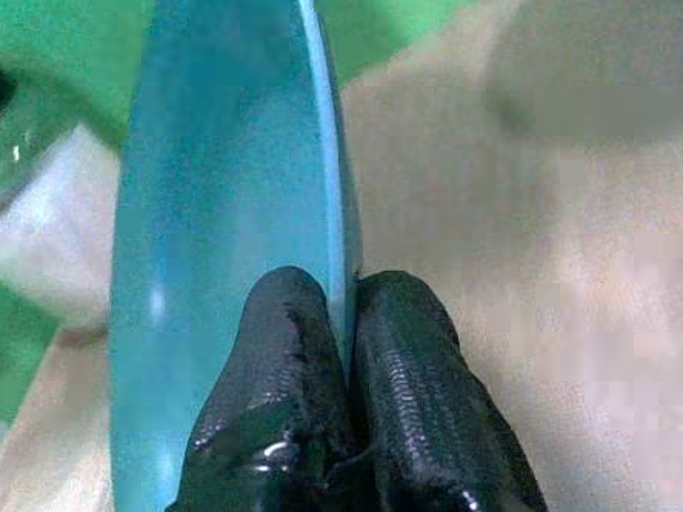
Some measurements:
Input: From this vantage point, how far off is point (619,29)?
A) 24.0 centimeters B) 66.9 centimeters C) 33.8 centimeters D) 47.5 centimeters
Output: A)
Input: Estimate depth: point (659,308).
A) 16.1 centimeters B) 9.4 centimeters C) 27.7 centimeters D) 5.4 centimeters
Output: A)
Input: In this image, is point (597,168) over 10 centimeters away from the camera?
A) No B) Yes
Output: B)
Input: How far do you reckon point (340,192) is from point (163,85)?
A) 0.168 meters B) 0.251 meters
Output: A)
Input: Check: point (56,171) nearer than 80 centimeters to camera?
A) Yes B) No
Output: A)
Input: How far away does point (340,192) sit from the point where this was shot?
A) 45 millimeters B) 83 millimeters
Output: B)
